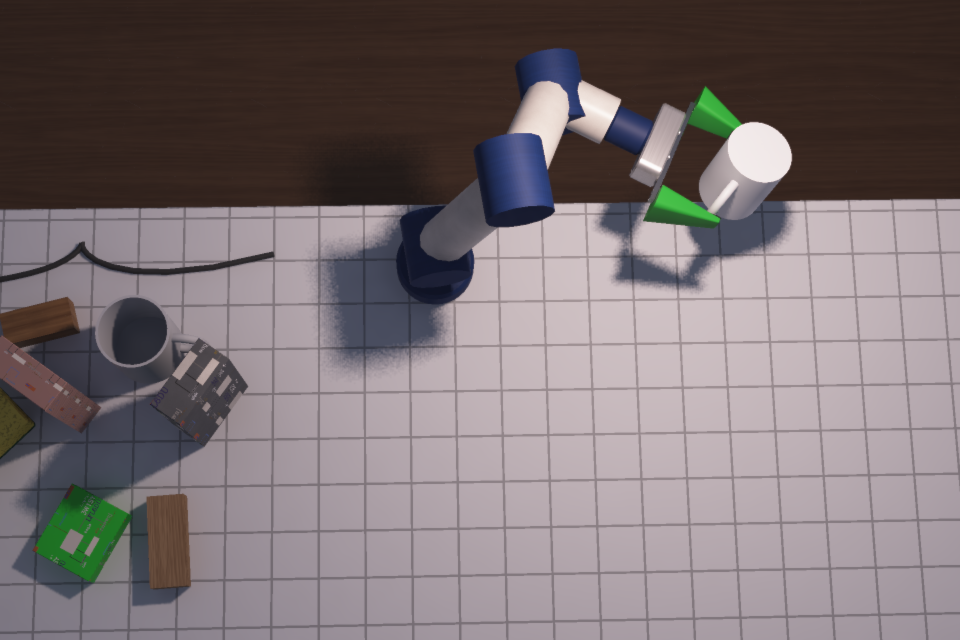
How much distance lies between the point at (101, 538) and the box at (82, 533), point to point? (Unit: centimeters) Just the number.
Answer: 2
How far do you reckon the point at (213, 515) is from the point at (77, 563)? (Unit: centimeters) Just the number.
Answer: 16
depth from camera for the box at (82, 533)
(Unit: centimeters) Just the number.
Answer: 170
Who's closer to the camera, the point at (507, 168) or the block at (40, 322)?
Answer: point at (507, 168)
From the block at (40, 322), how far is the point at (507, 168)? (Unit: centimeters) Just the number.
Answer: 61
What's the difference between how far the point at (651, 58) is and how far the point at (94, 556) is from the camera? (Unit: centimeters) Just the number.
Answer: 89
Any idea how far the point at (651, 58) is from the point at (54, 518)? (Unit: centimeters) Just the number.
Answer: 135
